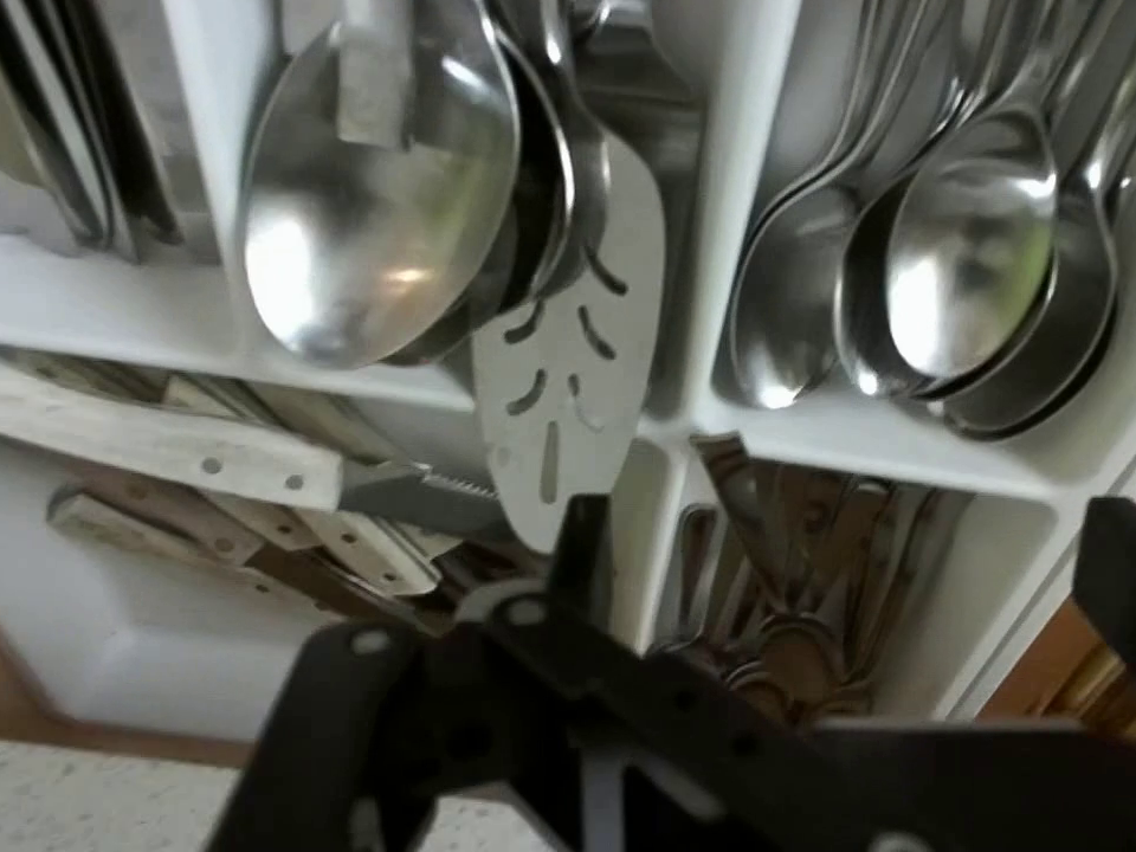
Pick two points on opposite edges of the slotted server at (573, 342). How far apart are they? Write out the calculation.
Real span ≈ 4.7 cm
Opposite edges: (482, 325), (653, 357)
Span in the image = sqrt((653 - 482)^2 + (357 - 325)^2) = 174 px
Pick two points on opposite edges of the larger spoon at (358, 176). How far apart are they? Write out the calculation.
Real span ≈ 5.8 cm
Opposite edges: (249, 159), (508, 200)
Span in the image = sqrt((508 - 249)^2 + (200 - 159)^2) = 262 px
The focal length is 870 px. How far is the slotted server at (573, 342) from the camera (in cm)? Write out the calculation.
Depth = focal length * real span / span in the image = 870 * 4.7 / 174 = 23.5 cm
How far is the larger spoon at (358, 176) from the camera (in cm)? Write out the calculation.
Depth = focal length * real span / span in the image = 870 * 5.8 / 262 = 19.3 cm
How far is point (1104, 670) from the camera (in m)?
0.330
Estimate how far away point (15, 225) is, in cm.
24.3
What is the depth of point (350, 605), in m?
0.347
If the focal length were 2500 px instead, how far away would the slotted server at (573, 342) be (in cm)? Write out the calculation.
Depth = focal length * real span / span in the image = 2500 * 4.7 / 174 = 67.5 cm
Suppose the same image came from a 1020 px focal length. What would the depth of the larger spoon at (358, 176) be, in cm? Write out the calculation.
Depth = focal length * real span / span in the image = 1020 * 5.8 / 262 = 22.6 cm
